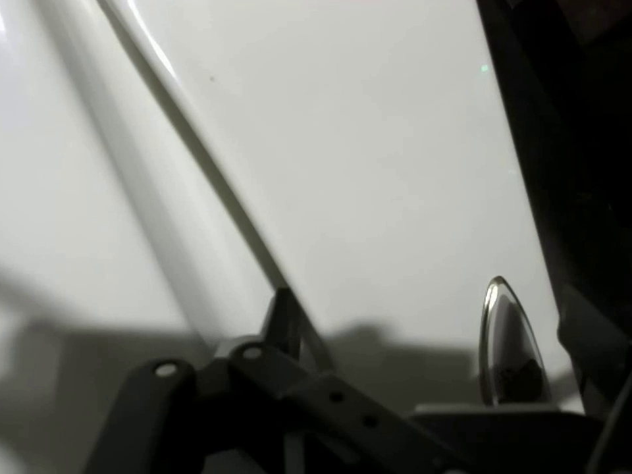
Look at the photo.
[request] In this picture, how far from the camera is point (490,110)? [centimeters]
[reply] 16.7
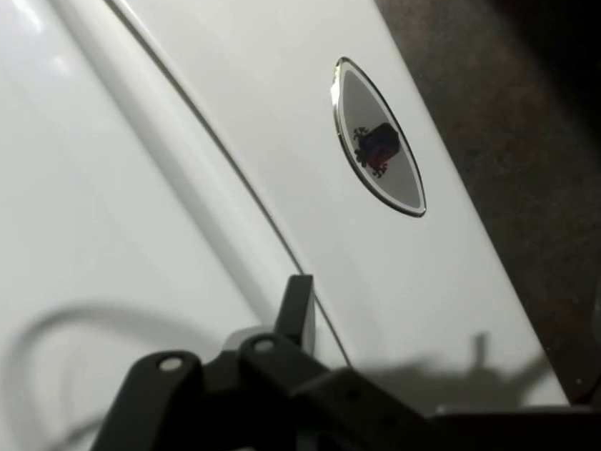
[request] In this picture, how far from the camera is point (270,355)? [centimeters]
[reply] 11.3
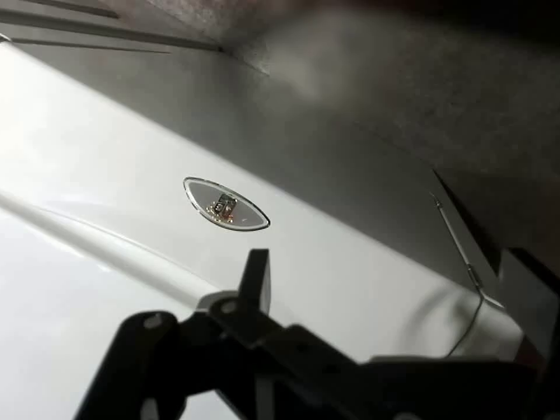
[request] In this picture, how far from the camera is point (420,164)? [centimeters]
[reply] 107.6
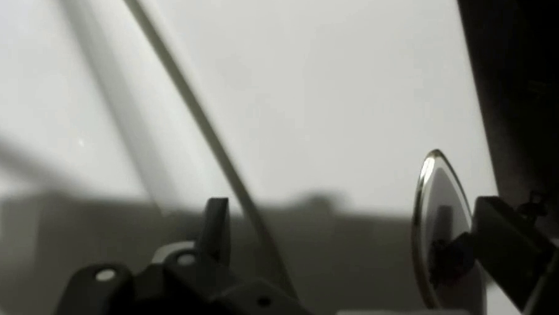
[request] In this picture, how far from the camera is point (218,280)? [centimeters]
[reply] 10.5
